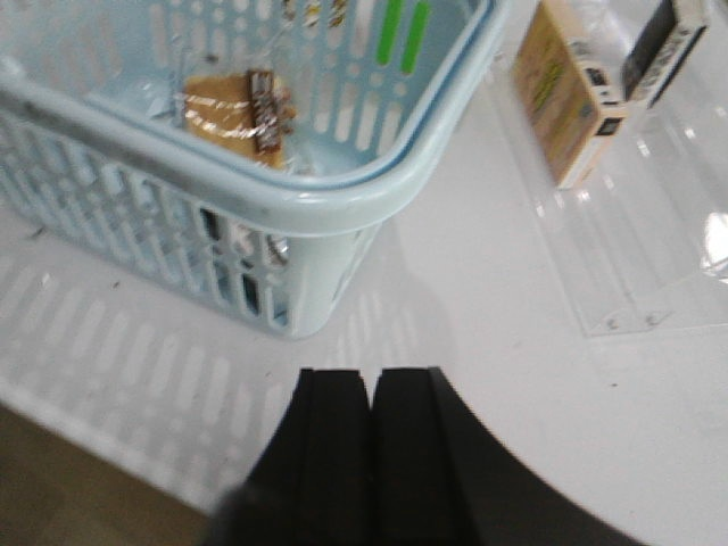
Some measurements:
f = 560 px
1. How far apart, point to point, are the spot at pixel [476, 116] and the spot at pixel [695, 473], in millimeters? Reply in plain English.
It comes to 347 mm.
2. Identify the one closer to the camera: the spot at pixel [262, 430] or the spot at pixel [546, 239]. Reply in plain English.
That would be the spot at pixel [262, 430].
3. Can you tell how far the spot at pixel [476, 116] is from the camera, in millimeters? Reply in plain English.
545 mm from the camera.
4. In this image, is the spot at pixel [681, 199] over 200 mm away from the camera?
yes
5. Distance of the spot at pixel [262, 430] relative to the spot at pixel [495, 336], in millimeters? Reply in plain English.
Roughly 178 mm in a straight line.
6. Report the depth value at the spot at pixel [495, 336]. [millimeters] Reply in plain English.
That's 410 mm.
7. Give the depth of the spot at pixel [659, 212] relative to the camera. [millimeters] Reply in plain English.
Approximately 503 mm.
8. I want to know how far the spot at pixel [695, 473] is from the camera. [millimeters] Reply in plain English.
I'd say 368 mm.
